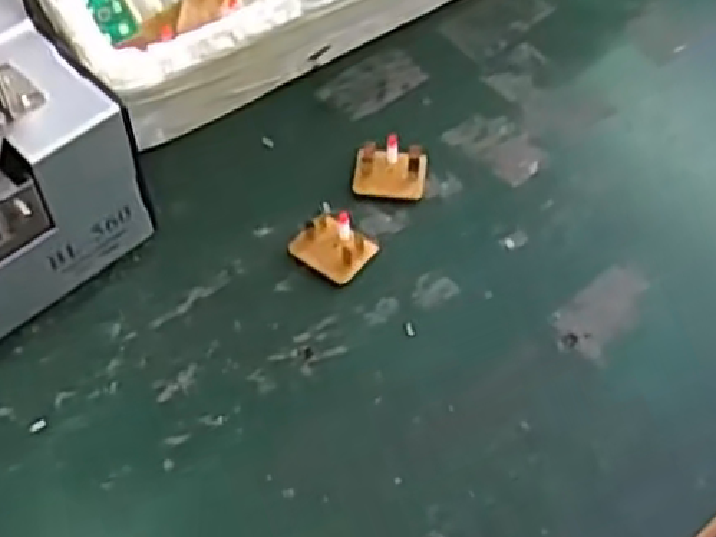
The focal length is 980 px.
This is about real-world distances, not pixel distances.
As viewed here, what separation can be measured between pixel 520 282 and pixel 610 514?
10.3cm

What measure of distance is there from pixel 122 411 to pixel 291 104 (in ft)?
0.560

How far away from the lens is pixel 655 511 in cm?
34.6

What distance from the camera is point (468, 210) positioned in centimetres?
42.4

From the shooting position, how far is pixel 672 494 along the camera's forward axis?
351mm

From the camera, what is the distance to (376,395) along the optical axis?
37.3cm

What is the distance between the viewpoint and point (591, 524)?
342 mm

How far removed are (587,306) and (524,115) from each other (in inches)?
4.17

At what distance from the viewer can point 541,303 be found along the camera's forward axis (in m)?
0.397

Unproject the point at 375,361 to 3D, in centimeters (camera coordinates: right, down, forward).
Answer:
(0.7, 3.7, 38.2)

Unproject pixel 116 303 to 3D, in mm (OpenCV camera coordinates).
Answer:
(-98, 15, 398)

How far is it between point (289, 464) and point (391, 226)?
116 millimetres

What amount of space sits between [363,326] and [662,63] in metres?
0.207

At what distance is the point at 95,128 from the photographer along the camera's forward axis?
1.145ft

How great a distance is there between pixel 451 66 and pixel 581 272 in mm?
127

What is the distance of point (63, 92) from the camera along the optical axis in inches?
13.98

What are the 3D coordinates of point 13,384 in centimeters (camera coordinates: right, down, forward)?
(-13.3, 4.5, 37.6)

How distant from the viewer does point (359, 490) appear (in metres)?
0.350
